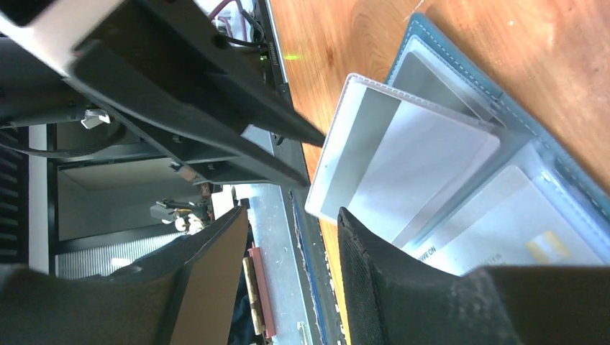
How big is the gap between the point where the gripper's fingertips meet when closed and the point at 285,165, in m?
0.024

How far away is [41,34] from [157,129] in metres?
0.065

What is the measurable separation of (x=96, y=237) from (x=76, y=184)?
883mm

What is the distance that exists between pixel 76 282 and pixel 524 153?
12.0cm

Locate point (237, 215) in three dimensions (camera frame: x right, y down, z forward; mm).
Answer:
(-26, 18, 126)

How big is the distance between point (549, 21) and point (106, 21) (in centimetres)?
18.5

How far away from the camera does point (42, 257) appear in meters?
3.157

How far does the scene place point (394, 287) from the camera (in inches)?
2.12

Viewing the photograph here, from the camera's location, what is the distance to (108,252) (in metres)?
3.399

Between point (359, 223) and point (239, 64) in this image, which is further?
point (239, 64)

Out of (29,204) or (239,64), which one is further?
(29,204)

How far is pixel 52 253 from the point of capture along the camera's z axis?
128.62 inches

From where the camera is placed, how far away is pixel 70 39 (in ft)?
0.487

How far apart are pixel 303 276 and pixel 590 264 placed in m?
0.341

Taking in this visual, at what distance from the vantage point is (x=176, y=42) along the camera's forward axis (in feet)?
0.548

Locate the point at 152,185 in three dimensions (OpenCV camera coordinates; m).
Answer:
(-1.965, 0.199, 4.059)

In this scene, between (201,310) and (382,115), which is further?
(382,115)

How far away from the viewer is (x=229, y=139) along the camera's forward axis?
0.158 metres

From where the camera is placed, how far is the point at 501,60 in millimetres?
111

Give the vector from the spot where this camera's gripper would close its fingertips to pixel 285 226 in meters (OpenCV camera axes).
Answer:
(-0.019, 0.064, 0.314)

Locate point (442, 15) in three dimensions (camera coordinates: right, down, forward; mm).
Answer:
(61, -68, 133)

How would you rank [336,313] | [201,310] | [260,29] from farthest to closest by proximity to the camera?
1. [260,29]
2. [336,313]
3. [201,310]

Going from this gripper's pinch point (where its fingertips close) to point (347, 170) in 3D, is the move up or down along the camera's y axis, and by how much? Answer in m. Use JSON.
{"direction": "up", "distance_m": 0.020}

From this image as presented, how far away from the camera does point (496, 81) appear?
0.113 meters

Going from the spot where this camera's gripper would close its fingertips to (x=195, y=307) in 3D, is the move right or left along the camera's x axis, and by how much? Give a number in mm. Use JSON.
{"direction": "left", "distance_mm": 21}

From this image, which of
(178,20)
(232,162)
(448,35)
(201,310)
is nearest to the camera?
(201,310)
